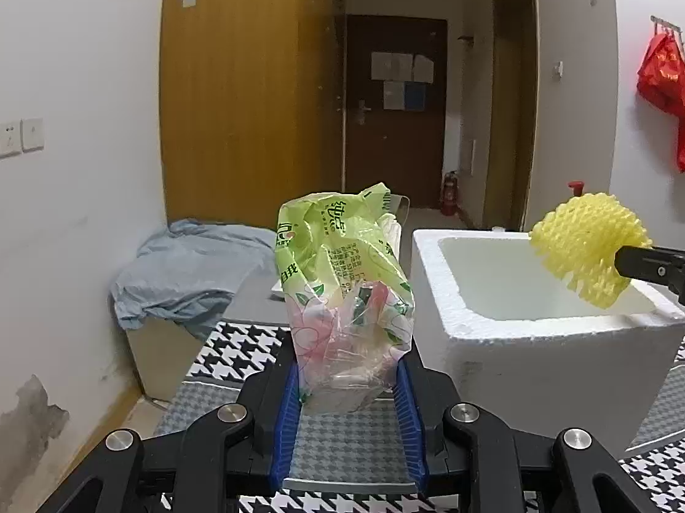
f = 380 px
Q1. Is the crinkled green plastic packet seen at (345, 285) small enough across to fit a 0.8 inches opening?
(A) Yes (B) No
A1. (B)

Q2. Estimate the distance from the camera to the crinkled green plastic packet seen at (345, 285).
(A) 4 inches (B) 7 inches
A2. (A)

